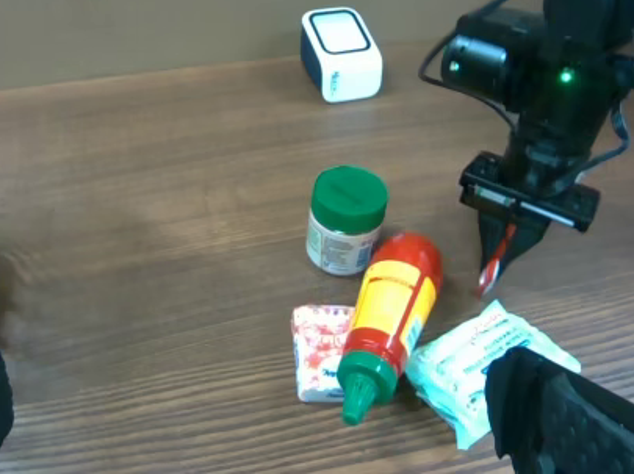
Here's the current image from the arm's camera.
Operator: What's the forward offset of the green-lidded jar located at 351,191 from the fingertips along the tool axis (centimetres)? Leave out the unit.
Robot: 33.1
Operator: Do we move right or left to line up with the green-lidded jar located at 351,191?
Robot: right
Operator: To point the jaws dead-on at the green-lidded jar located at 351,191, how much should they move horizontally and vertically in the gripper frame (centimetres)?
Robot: 8.2 right and 12.2 down
